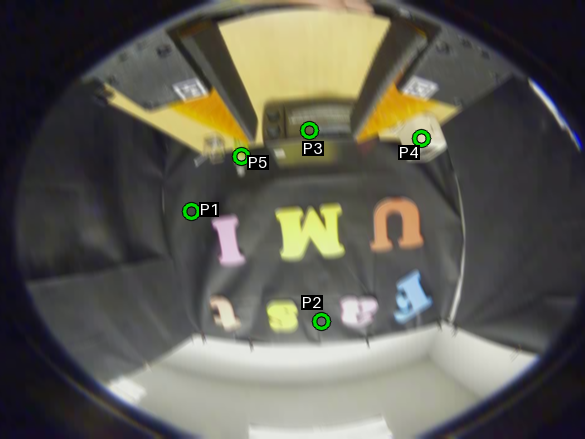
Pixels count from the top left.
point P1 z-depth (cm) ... 108.3
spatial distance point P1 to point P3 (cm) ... 90.5
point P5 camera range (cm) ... 70.0
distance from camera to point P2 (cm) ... 112.0
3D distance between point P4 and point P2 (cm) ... 126.1
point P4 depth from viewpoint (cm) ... 54.4
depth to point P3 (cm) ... 49.5
